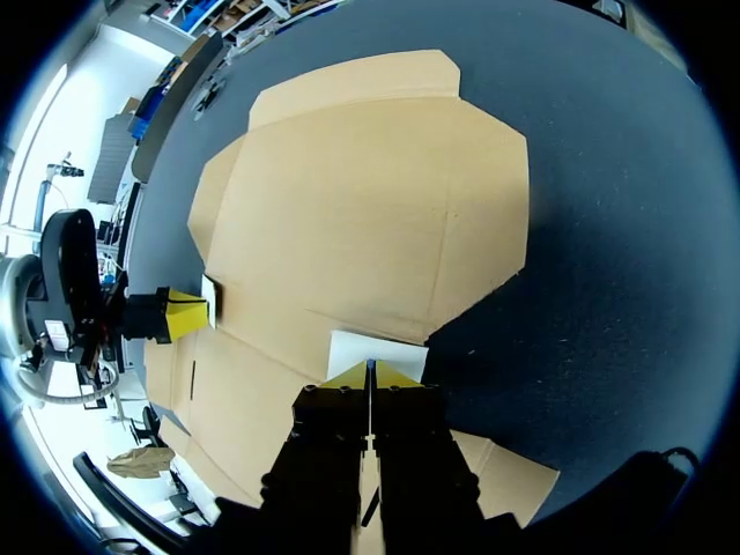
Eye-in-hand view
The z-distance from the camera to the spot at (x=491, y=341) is 4 in.
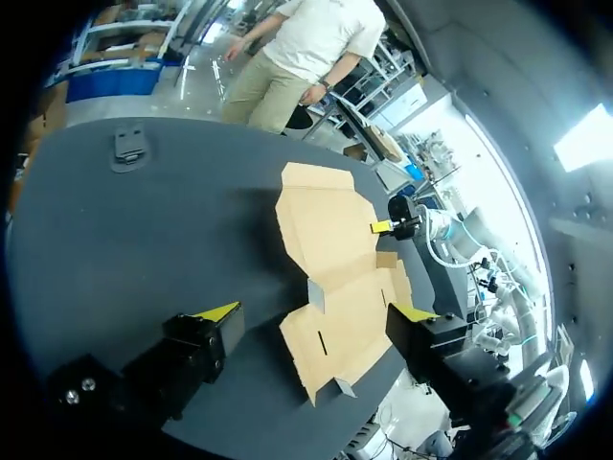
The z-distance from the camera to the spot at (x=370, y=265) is 16 in.
